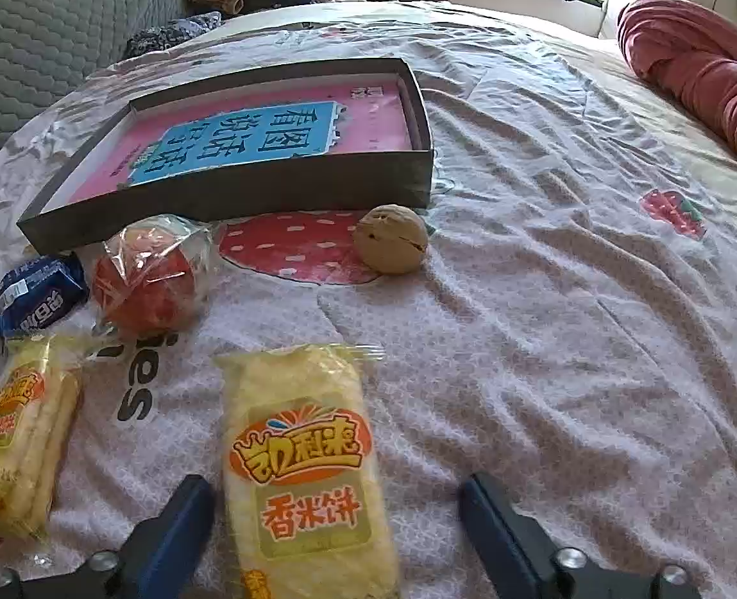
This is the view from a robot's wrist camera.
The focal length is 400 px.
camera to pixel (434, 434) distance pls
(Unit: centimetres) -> 11.9 cm
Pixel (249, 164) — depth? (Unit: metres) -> 0.205 m
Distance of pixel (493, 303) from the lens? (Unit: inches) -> 6.4 in
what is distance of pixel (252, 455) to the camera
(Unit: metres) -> 0.091 m
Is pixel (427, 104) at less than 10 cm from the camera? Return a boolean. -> false
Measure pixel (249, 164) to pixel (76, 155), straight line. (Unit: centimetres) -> 23.0 cm
